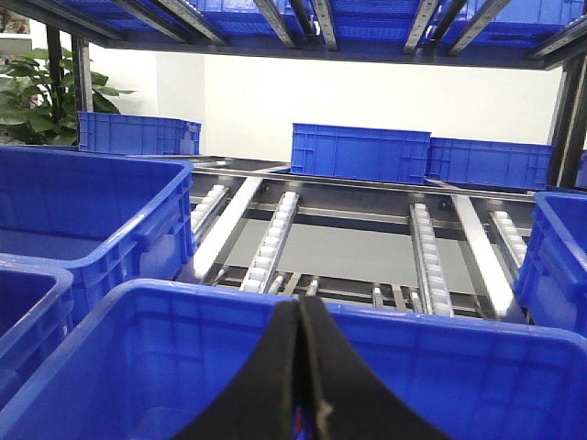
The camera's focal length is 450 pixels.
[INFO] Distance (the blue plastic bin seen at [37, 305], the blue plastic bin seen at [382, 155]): 1173 mm
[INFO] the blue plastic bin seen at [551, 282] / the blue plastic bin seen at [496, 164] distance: 1221 mm
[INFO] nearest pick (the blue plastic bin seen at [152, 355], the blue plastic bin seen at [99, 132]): The blue plastic bin seen at [152, 355]
